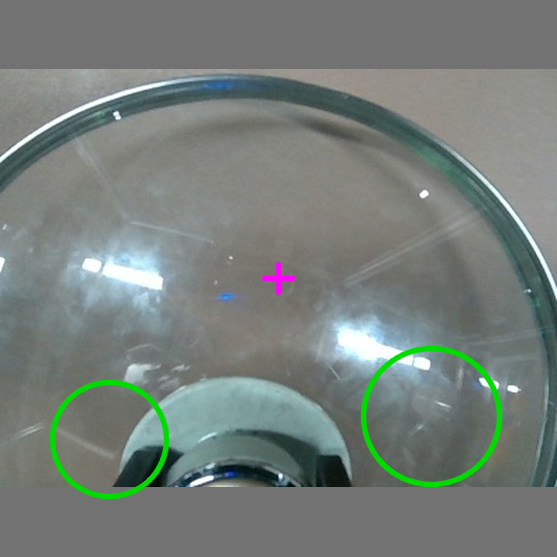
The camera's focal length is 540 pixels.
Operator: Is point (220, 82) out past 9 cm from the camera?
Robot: yes
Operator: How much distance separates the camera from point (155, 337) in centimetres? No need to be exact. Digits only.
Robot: 22
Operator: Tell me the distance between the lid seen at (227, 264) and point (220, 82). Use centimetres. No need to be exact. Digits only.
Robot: 7
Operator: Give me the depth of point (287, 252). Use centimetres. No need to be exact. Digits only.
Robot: 21
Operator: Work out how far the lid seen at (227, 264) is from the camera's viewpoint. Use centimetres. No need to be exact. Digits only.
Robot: 22
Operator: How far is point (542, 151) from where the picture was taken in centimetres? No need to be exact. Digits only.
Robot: 21
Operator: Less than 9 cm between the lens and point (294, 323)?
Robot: no
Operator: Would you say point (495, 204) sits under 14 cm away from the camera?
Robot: no
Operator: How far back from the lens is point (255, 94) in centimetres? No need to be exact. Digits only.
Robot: 20
